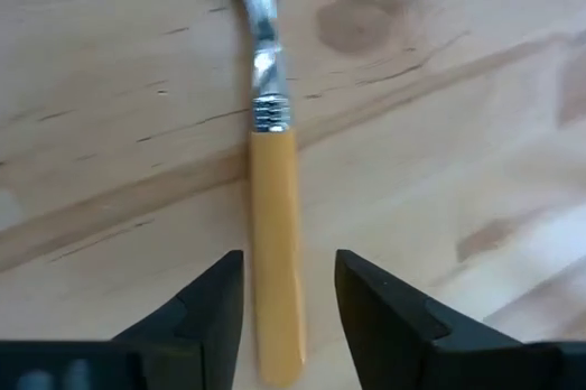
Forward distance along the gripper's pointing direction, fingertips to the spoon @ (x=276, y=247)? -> 0.4 inches
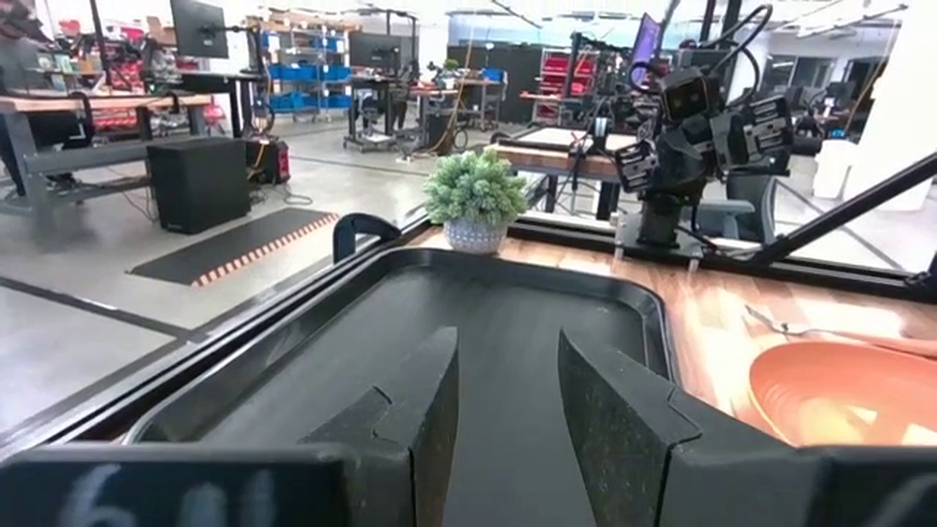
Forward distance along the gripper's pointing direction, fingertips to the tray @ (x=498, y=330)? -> 14.0 inches
